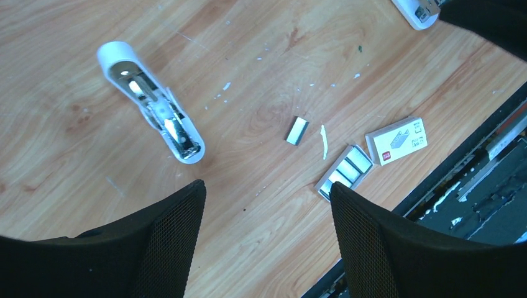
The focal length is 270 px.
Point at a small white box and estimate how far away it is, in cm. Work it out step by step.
Location: (398, 139)
Endpoints: (370, 151), (424, 129)
Span in the image = √((424 - 370)² + (151 - 129)²) = 58 px
Actual span ≈ 5.7 cm
Distance = focal length · actual span / span in the image = 270 · 5.7 / 58 = 26.5 cm
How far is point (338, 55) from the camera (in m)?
0.254
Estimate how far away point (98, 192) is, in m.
0.232
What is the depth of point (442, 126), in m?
0.286
